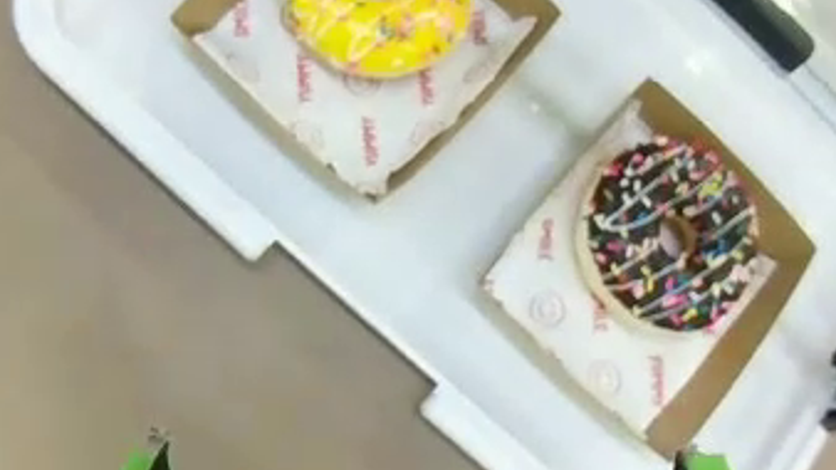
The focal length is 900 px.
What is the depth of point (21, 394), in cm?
38.4
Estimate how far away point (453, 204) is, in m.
0.43
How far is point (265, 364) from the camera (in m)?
0.41
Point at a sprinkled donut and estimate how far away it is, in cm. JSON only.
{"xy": [664, 238], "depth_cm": 42.2}
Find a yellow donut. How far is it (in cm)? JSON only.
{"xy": [367, 33], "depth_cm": 40.6}
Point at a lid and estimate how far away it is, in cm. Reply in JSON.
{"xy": [807, 58], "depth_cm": 25.9}
